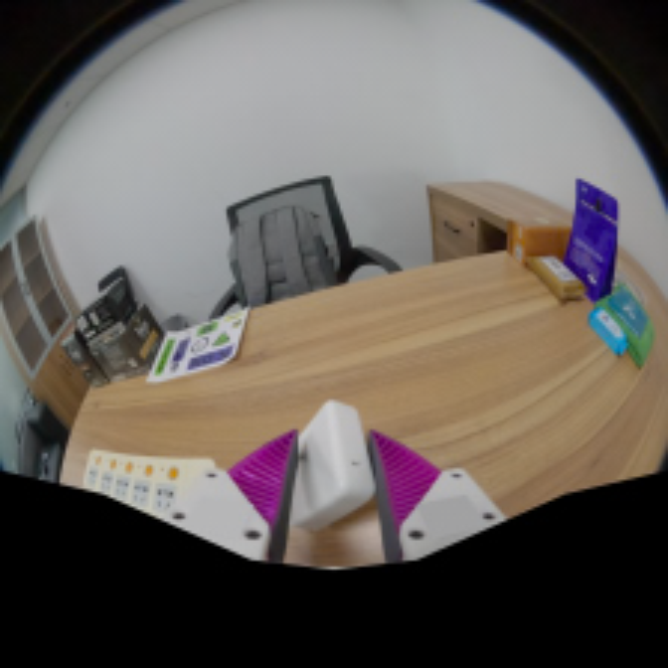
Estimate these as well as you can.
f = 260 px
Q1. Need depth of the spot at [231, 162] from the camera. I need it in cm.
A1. 108.3cm

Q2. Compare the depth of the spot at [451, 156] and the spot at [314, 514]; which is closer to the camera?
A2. The spot at [314, 514]

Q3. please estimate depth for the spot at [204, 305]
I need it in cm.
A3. 157.5cm

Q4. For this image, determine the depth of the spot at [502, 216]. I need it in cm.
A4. 57.1cm

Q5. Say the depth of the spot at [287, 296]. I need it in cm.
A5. 79.0cm

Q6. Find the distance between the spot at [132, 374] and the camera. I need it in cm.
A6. 37.3cm

